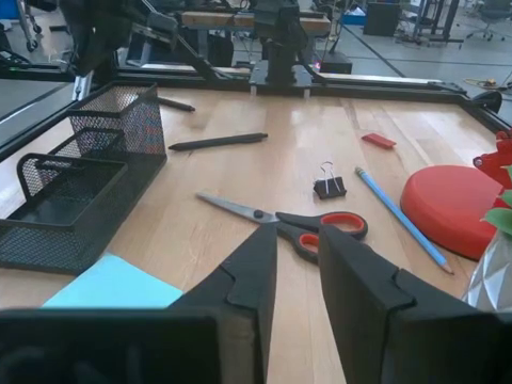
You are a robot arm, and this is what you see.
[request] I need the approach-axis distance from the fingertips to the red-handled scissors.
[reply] Close to 19.6 cm.
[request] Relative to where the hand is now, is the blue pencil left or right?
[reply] Should be right.
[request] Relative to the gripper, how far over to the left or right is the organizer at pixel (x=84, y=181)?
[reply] About 19.0 cm to the left.
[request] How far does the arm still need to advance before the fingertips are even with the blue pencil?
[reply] I'd say 18.9 cm.
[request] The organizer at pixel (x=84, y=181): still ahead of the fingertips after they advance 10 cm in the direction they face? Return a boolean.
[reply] true
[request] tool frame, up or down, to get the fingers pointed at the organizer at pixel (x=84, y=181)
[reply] You'd move down.
